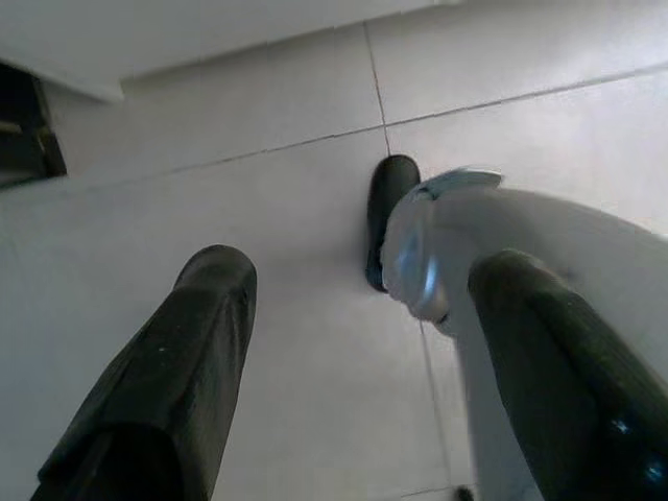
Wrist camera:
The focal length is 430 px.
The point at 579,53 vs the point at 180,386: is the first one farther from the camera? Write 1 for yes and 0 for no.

1

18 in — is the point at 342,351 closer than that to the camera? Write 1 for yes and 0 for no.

0

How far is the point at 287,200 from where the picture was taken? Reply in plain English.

The depth is 22.9 in.

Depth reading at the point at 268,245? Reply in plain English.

23.2 in, roughly.

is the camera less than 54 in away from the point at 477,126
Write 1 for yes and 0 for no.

1

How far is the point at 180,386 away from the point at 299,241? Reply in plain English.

Approximately 20.9 in.

